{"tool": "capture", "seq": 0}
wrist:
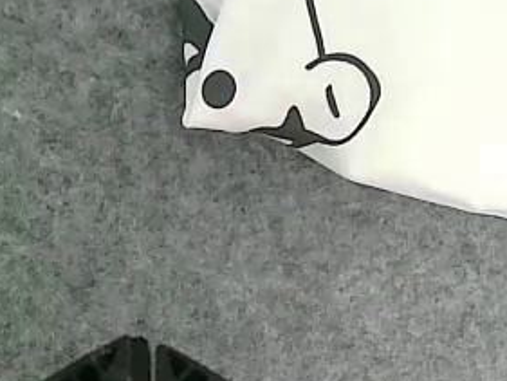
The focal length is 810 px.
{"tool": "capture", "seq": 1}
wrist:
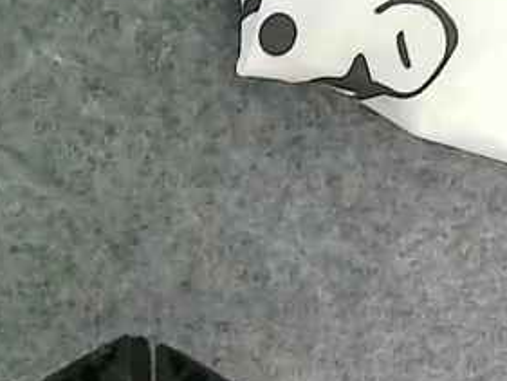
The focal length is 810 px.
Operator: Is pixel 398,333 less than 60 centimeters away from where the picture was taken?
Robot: yes
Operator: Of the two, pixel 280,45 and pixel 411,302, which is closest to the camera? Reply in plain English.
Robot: Pixel 280,45 sits closer.
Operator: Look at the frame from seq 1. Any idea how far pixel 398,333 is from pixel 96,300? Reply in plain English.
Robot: They're about 9.8 centimeters apart.
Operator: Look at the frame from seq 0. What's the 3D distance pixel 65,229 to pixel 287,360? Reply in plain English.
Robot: About 8.7 centimeters, straight-line.
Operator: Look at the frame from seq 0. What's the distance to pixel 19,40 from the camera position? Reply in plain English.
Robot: I'd estimate 24.3 centimeters.
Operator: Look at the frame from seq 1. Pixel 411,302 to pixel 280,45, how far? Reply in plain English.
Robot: 10.0 centimeters
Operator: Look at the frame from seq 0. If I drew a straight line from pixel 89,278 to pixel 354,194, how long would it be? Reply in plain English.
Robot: approx 9.3 centimeters
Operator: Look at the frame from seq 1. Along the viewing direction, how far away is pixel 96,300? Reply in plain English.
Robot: About 24.0 centimeters from the camera.
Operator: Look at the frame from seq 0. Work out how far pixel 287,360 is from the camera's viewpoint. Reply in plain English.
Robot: Estimated at 27.5 centimeters.
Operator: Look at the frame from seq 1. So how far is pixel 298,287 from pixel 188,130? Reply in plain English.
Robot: It comes to 6.0 centimeters.
